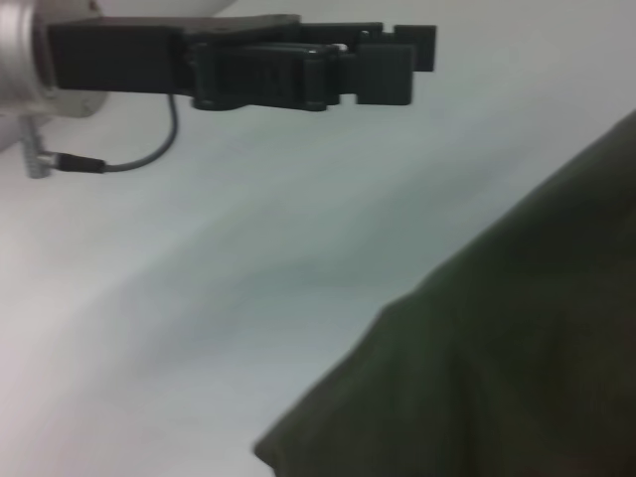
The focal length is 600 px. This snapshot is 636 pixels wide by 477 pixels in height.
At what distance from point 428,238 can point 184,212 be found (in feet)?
0.65

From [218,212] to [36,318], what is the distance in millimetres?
145

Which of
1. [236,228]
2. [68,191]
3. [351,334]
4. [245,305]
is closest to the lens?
[351,334]

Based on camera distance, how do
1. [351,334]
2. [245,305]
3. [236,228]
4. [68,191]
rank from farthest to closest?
[68,191]
[236,228]
[245,305]
[351,334]

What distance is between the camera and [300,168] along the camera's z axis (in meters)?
0.42

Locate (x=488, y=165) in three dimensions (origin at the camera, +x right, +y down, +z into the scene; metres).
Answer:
(0.094, -0.043, 0.343)

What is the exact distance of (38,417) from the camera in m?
0.35

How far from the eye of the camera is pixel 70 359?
376 mm

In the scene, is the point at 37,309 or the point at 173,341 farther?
the point at 37,309

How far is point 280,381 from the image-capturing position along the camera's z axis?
299 mm

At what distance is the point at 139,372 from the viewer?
34.3 cm

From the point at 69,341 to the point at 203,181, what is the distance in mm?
150

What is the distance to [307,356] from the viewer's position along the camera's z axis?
0.30 m

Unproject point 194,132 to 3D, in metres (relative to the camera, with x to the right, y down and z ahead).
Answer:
(-0.112, -0.094, 0.523)

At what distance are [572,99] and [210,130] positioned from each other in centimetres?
29.0

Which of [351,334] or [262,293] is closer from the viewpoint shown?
[351,334]

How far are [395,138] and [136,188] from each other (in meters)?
0.22

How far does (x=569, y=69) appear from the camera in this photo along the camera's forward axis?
377 mm

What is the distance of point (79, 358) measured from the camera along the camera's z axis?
0.37 meters

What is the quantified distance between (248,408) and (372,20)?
1.232 feet

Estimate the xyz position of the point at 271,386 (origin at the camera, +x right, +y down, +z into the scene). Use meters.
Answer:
(-0.026, 0.072, 0.299)

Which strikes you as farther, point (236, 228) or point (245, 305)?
point (236, 228)

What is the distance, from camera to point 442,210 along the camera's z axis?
333 millimetres
